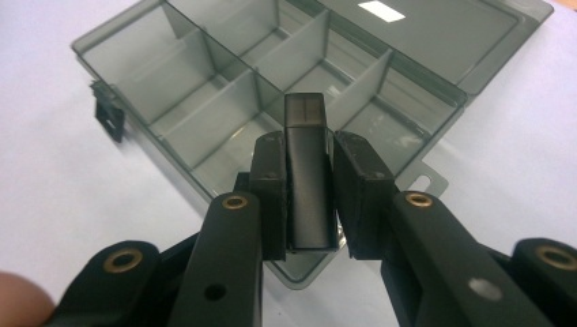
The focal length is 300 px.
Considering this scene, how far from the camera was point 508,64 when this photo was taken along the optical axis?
21.0 cm

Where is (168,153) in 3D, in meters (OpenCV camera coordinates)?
(-0.059, -0.005, 0.145)

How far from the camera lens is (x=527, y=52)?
8.42 inches

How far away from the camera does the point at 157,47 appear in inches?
8.65

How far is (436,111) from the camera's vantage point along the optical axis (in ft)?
0.63

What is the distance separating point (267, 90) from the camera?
169 millimetres

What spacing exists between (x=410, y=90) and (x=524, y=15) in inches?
4.44

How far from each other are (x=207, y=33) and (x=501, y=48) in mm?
205

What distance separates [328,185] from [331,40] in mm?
151

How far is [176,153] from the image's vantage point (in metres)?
0.16

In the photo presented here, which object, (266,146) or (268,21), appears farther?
(268,21)

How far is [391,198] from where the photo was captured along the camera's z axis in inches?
3.04

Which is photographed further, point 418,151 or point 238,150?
point 238,150

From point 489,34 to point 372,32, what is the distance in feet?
0.28

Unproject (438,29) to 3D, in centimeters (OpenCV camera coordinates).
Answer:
(11.5, -10.2, 22.4)

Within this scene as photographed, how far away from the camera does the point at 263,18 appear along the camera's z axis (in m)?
0.21

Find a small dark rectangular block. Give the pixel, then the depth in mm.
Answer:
(309,169), 106 mm

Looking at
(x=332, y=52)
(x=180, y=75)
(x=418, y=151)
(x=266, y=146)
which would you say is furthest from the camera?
(x=332, y=52)
